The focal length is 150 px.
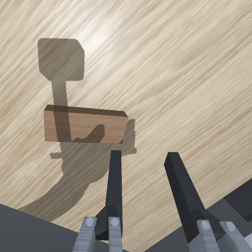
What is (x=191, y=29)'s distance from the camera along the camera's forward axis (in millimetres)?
222

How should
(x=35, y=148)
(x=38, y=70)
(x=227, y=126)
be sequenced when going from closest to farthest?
(x=38, y=70), (x=35, y=148), (x=227, y=126)

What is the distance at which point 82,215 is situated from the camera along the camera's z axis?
0.338 meters

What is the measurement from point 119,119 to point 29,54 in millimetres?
145

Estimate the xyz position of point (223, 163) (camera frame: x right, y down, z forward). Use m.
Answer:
(0.237, 0.093, 0.387)

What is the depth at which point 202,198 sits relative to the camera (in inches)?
17.06

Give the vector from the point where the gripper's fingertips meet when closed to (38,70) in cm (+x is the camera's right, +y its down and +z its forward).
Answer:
(-13.3, -10.5, 4.1)

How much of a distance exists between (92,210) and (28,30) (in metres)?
0.356

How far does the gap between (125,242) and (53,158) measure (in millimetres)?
365

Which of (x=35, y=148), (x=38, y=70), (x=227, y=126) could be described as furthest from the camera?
(x=227, y=126)

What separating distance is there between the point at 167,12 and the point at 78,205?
0.380m

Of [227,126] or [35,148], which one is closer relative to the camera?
[35,148]

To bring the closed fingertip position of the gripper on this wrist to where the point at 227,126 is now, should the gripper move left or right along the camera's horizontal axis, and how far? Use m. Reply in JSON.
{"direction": "right", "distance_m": 0.194}

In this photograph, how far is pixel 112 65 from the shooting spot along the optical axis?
0.213m

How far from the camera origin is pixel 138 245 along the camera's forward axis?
463 millimetres

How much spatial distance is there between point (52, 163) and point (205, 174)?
35.5cm

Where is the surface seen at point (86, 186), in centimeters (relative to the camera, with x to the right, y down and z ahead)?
(-8.2, 12.5, 30.2)

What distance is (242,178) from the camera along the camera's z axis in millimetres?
439

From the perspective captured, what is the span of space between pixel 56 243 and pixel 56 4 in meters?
2.469

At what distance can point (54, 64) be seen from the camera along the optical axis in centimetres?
19.1

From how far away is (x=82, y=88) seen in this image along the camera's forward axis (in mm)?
215

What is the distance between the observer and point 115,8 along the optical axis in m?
0.184

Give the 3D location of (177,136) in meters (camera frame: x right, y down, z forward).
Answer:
(0.101, 0.021, 0.307)

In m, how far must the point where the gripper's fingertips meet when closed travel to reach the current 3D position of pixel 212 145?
0.264
